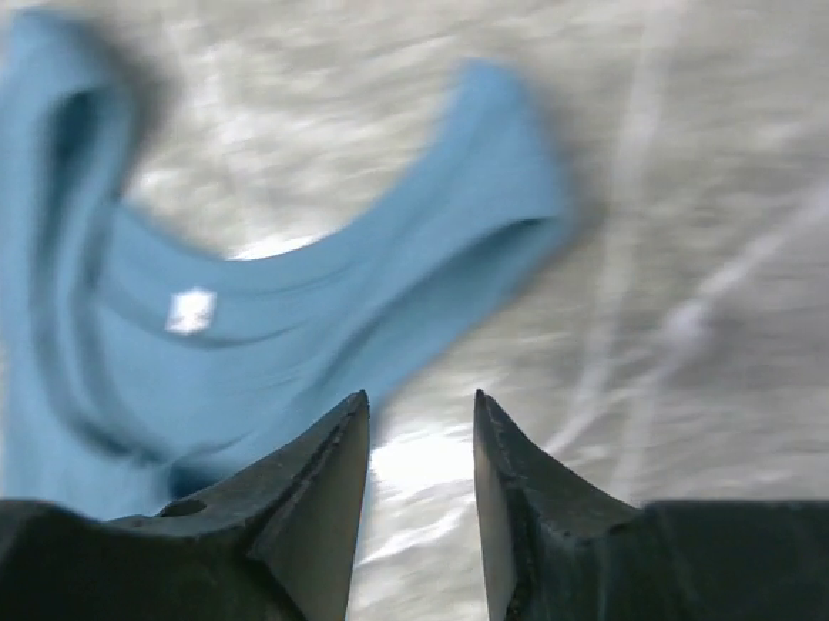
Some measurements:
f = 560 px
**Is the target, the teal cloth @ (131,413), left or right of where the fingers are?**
Confirmed: left.

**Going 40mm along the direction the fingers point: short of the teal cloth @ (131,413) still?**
yes

